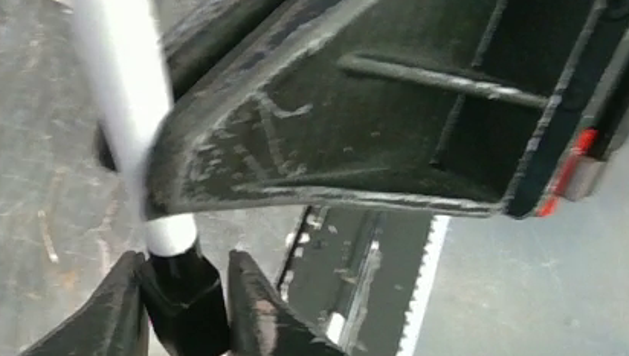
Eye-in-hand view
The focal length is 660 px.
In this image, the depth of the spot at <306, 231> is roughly 50.7 centimeters.
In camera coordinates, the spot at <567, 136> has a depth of 13.6 centimeters.
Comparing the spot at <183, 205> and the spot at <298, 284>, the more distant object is the spot at <298, 284>.
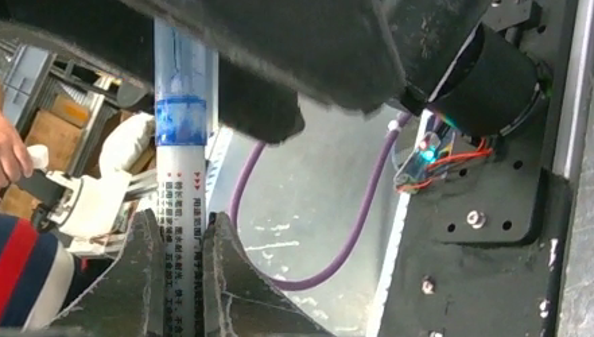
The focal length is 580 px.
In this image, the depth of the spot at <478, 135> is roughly 40.2 centimeters.
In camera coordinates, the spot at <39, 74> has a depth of 336.3 centimeters.
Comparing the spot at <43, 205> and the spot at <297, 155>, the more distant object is the spot at <43, 205>.
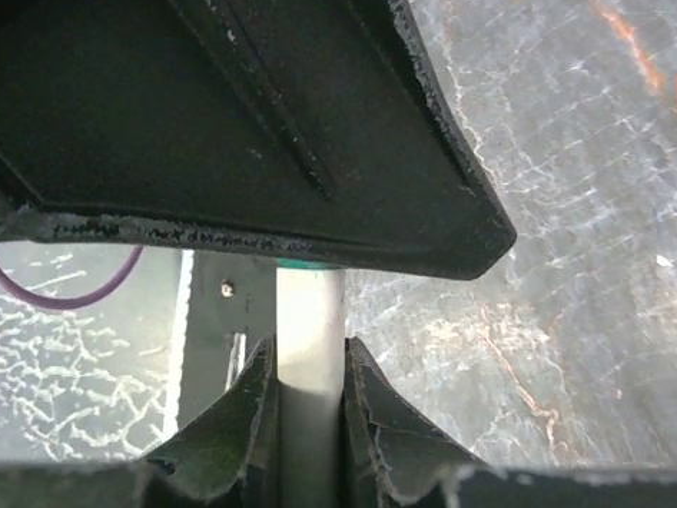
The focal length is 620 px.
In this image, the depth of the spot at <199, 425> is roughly 9.0 centimeters.
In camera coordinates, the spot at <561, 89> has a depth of 31.1 centimeters.
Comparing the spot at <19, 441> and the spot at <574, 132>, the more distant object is the spot at <19, 441>.
